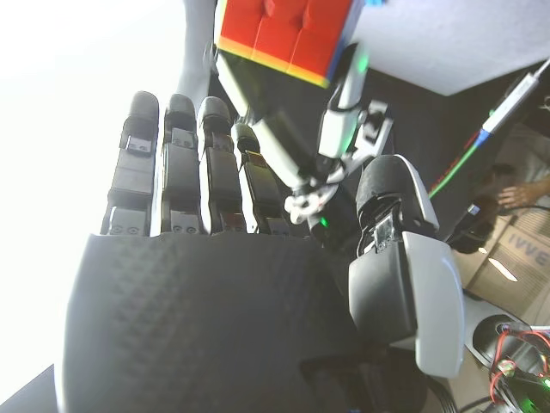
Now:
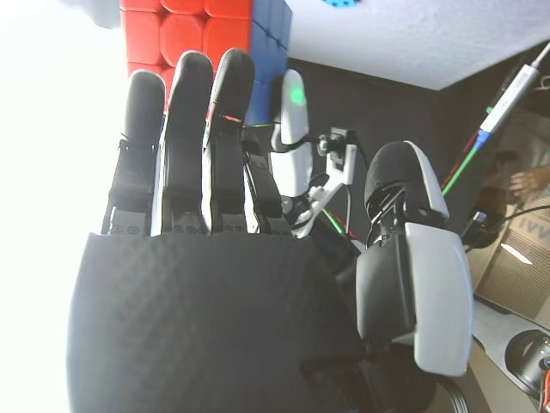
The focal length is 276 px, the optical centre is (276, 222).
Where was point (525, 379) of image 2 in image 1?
[488, 355]
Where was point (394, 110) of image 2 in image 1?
[403, 110]
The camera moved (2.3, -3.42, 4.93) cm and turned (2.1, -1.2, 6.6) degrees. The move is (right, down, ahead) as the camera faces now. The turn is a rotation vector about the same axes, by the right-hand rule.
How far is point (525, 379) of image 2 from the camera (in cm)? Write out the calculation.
Match in image 1: (488, 355)
Lens distortion: too large to triangulate
Estimated depth ~ 36.2 cm
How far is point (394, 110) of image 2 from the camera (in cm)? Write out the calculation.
Match in image 1: (403, 110)
Lens distortion: small
Corrected for the turn = (403, 110) rotated by (-2.1, 1.2, -6.6) degrees = (395, 107)
Shift in y = 107 - 110 = -3 px, too small to triangulate
Estimated depth ~ 88.3 cm
